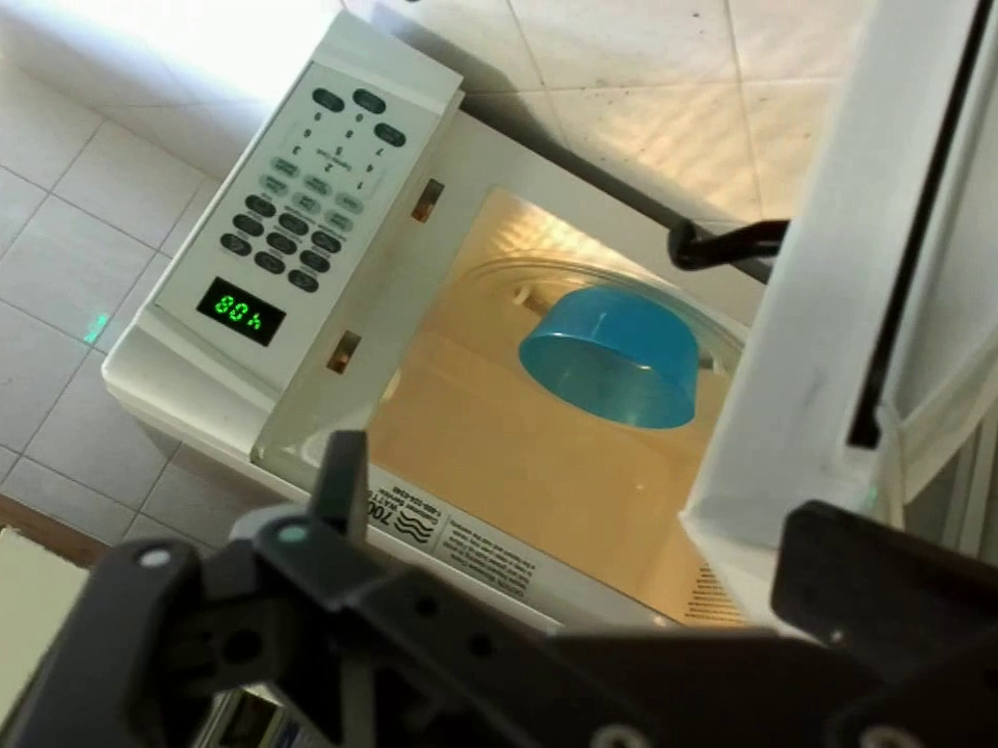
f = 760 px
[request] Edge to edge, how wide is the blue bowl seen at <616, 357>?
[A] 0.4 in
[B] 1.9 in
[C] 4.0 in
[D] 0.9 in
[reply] [C] 4.0 in
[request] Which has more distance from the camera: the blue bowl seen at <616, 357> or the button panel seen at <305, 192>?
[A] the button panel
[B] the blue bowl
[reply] [B] the blue bowl
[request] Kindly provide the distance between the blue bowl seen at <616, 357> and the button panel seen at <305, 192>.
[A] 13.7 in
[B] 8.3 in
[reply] [B] 8.3 in
